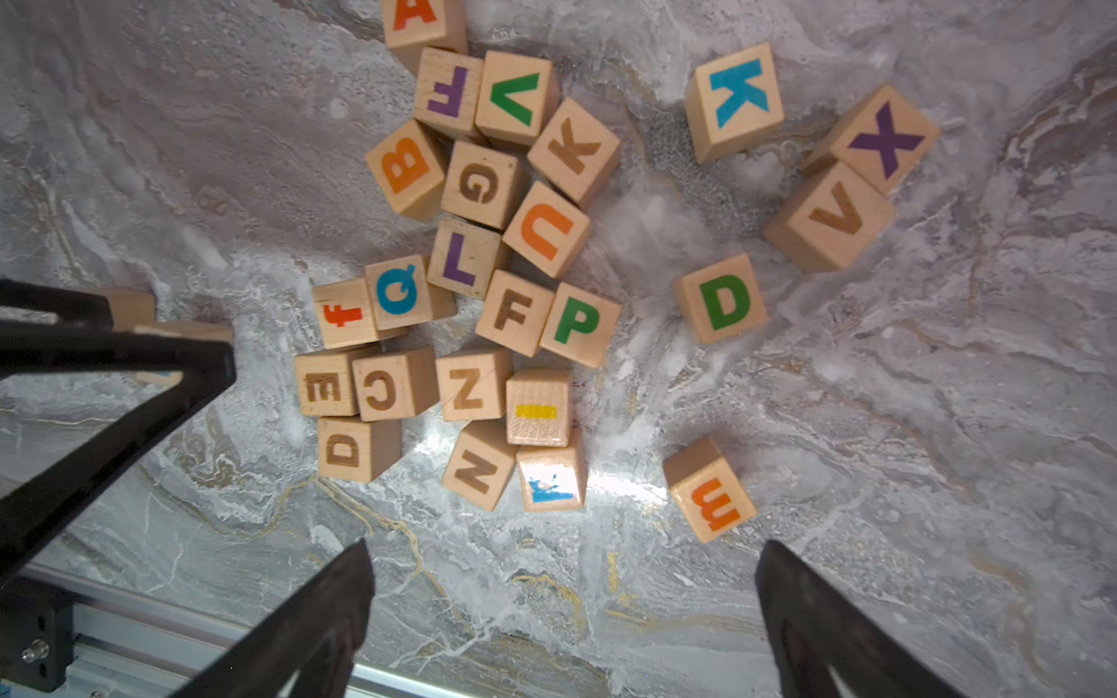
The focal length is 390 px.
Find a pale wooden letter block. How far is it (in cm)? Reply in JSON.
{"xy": [704, 485], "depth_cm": 17.8}
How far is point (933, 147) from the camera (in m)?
0.177
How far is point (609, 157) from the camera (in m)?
0.167
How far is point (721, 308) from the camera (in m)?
0.168
